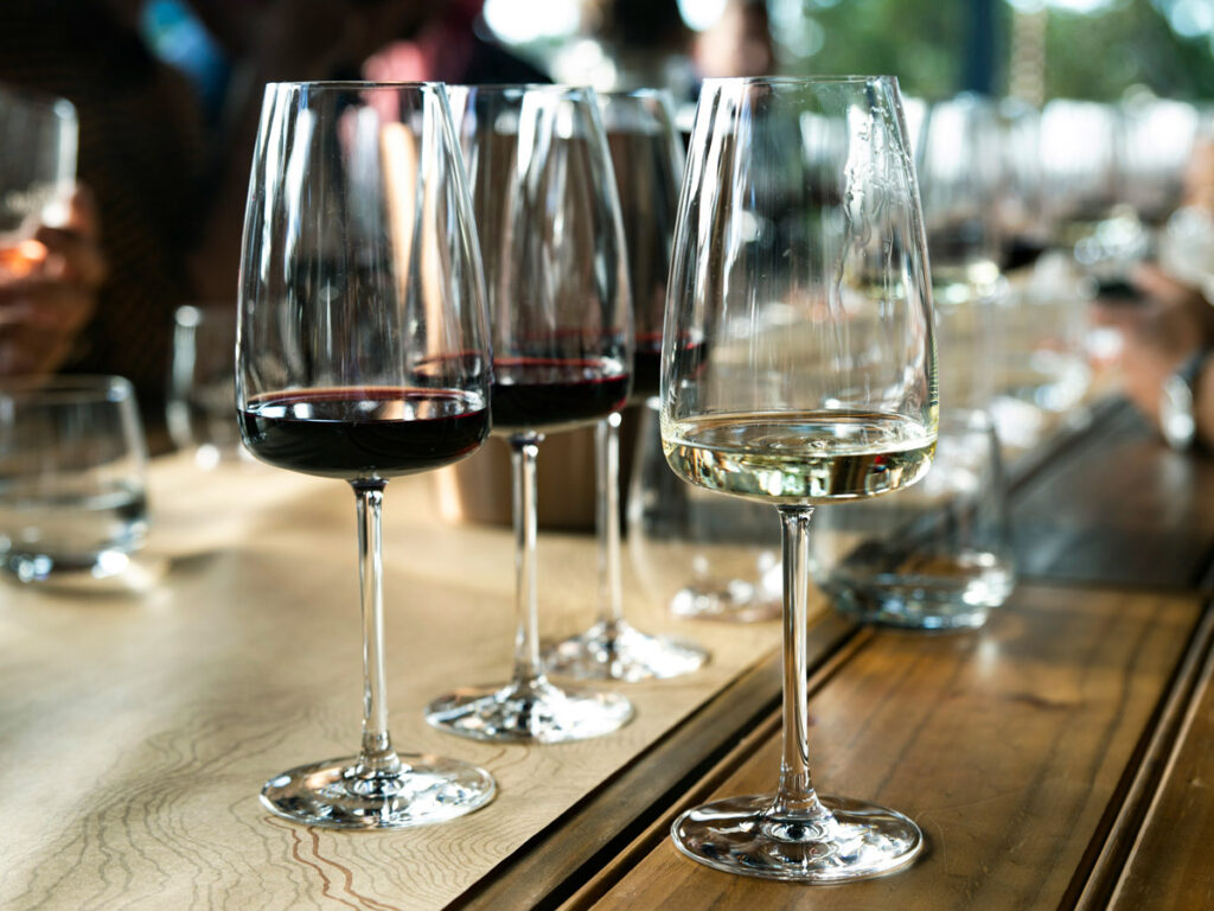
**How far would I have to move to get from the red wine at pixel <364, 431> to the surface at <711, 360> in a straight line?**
11 cm.

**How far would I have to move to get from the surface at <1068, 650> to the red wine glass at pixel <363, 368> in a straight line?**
33 cm.

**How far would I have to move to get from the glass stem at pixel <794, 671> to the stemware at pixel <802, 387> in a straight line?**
8 cm.

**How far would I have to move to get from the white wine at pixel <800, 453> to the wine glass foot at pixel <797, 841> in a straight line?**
12 cm.

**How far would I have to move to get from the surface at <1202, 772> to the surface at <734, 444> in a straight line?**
20 cm.

